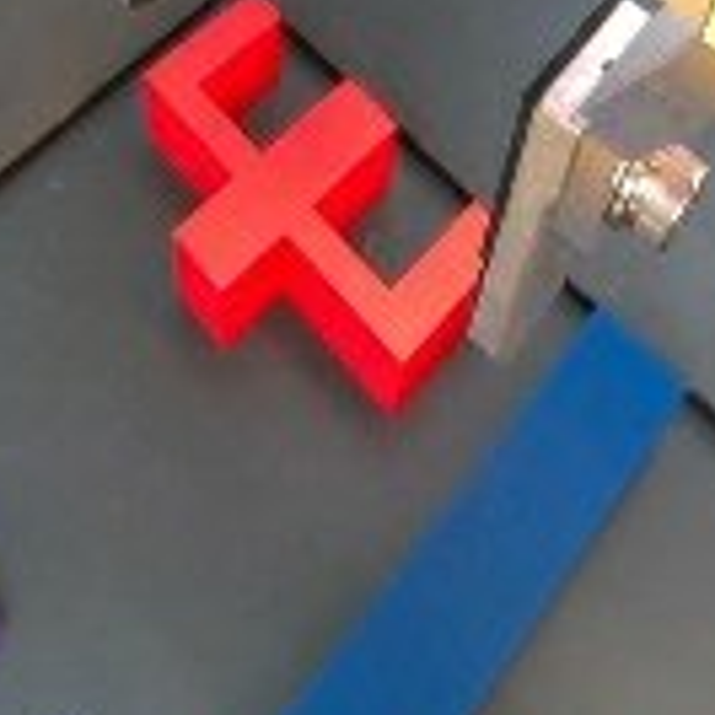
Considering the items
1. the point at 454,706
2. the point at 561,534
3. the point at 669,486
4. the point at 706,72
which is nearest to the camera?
the point at 706,72

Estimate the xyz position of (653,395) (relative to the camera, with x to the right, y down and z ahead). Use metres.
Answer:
(0.102, 0.009, 0.308)

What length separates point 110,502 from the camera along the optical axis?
1.014 feet

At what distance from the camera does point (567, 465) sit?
0.293 m

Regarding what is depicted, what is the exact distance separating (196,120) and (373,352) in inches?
4.32

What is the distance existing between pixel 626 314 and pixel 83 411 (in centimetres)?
22.0

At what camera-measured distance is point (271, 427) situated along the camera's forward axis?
0.329 m

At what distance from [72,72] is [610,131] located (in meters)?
0.321

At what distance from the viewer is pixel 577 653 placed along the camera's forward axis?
305 millimetres

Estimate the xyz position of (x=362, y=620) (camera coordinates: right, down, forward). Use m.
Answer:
(0.001, 0.060, 0.263)

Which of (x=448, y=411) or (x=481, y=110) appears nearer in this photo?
(x=448, y=411)

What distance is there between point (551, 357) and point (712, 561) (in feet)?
0.265

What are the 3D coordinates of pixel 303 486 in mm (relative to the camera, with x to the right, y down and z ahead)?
(-21, 36, 320)

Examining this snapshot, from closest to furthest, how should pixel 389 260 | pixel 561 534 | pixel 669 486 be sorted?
1. pixel 561 534
2. pixel 669 486
3. pixel 389 260

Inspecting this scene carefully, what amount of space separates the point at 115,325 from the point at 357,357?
0.100m

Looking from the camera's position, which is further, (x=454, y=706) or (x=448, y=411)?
(x=448, y=411)

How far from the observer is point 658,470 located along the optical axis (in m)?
0.338

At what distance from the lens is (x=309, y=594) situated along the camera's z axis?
0.303m

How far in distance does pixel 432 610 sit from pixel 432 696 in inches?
0.78

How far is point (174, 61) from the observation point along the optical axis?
1.204ft

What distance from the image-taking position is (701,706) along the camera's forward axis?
0.302m

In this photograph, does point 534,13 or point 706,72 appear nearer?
point 706,72

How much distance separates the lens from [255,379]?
337 mm
